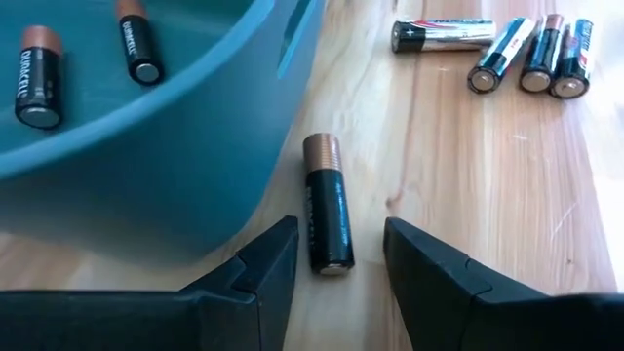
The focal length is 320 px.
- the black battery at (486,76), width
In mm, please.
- 11 millimetres
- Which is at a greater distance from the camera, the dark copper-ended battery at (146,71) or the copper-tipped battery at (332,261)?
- The dark copper-ended battery
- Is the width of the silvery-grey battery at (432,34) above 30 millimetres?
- No
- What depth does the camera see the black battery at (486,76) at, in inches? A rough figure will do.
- 6 inches
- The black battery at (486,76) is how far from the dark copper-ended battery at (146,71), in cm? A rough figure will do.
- 15 centimetres
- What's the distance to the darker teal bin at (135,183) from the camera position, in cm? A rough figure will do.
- 5 centimetres
